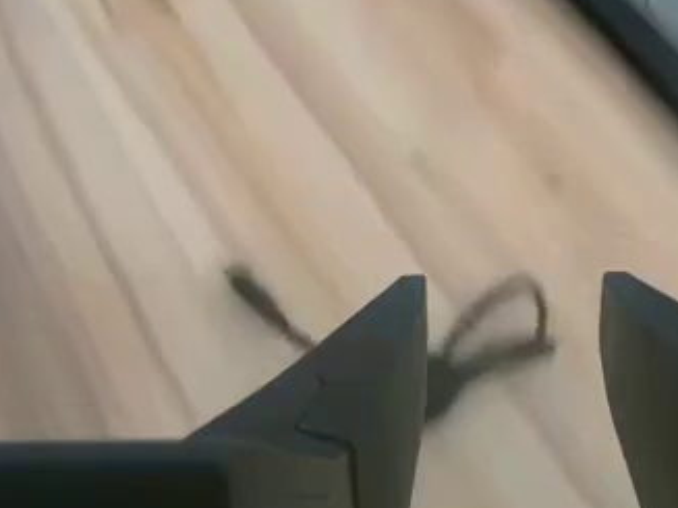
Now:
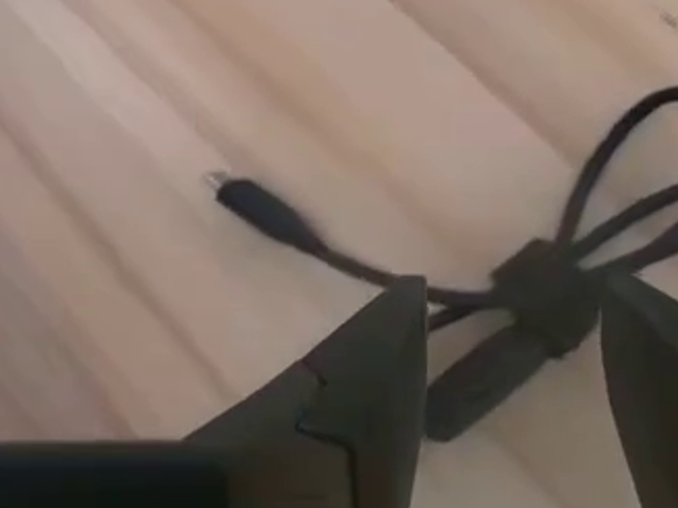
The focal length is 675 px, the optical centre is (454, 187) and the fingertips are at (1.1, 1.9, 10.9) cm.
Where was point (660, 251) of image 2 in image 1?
[496, 373]
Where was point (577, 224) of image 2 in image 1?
[454, 348]
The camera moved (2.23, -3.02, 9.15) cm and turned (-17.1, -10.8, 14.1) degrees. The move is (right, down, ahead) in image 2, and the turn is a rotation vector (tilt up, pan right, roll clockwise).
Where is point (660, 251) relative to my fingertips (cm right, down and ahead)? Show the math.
Same point in image 1: (496, 373)
Lens distortion: small
With the camera's turn undone = (496, 373) rotated by (17.1, 10.8, -14.1) degrees = (643, 140)
Shift in y = 140 - 251 = -111 px
Pixels from centre = 140 - 187 = -47 px
Depth = (focal length · move down - pixels from centre · move ahead) / shift = (675 · (-3.02) - (-47) · 9.15) / (-111) = (-2038.5 - (-430.05)) / (-111) = -1608.45 / (-111) = 14.5 cm
Right of the camera = (x - centre x) · depth / focal length = (660 - 454) · 14.5 / 675 = 4.4 cm
Down from the camera = (y - centre y) · depth / focal length = (251 - 187) · 14.5 / 675 = 1.4 cm
Offset = (right, down, depth) - fingertips = (4.4, 1.4, 14.5) - (1.1, 1.9, 10.9) = (3.3, -0.5, 3.6) cm
Between the fingers? no
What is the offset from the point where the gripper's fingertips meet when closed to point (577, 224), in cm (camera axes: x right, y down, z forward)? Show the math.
Same point in image 1: (454, 348)
Lens distortion: small
With the camera's turn undone = (454, 348) rotated by (17.1, 10.8, -14.1) degrees = (595, 126)
Shift in y = 126 - 224 = -98 px
Pixels from centre = 126 - 187 = -61 px
Depth = (focal length · move down - pixels from centre · move ahead) / shift = (675 · (-3.02) - (-61) · 9.15) / (-98) = (-2038.5 - (-558.15)) / (-98) = -1480.35 / (-98) = 15.1 cm
Right of the camera = (x - centre x) · depth / focal length = (577 - 454) · 15.1 / 675 = 2.8 cm
Down from the camera = (y - centre y) · depth / focal length = (224 - 187) · 15.1 / 675 = 0.8 cm
Offset = (right, down, depth) - fingertips = (2.8, 0.8, 15.1) - (1.1, 1.9, 10.9) = (1.7, -1.1, 4.2) cm
Between the fingers? no
